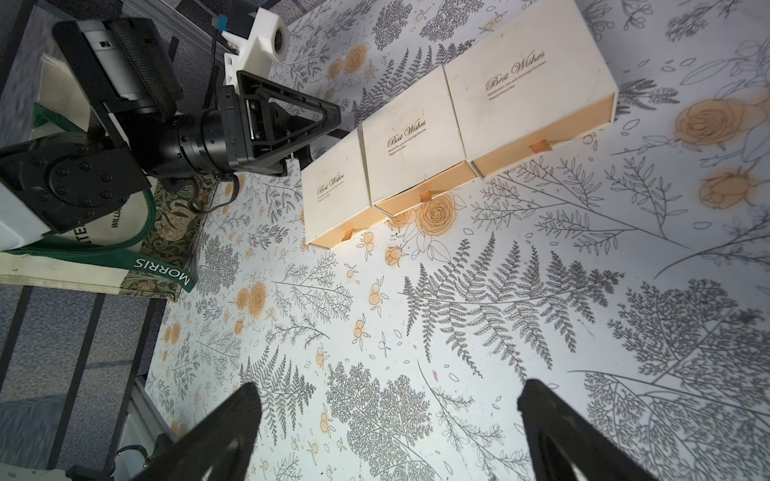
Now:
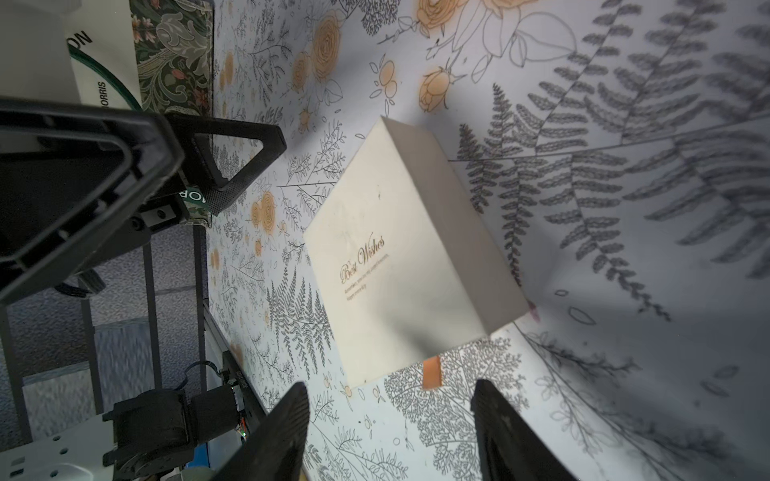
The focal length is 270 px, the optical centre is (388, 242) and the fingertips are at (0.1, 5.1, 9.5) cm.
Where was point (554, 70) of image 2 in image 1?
[443, 266]
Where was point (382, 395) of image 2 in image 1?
[344, 445]
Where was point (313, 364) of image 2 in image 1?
[282, 430]
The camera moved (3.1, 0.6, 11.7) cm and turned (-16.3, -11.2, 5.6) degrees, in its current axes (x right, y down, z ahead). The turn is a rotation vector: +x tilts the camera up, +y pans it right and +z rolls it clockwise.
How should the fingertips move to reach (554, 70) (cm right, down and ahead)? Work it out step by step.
Match in image 1: (443, 266)
Lens distortion: small, but non-square pixels can throw off triangulation
Depth by eye ~ 9.7 cm
Right of the camera ~ 5.9 cm
Down from the camera ~ -5.7 cm
Offset = (right, down, depth) - fingertips = (5.9, -5.7, 9.7) - (0.1, 5.1, 9.5) = (5.8, -10.8, 0.2) cm
Between the fingers? no
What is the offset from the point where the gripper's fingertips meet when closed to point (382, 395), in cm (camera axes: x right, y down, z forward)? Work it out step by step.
Match in image 1: (344, 445)
Lens distortion: small, but non-square pixels can throw off triangulation
Depth by eye ~ 18.0 cm
Right of the camera ~ -0.4 cm
Down from the camera ~ 9.5 cm
Offset = (right, down, depth) - fingertips = (-0.4, 9.5, 18.0) - (0.1, 5.1, 9.5) = (-0.5, 4.4, 8.5) cm
Between the fingers? no
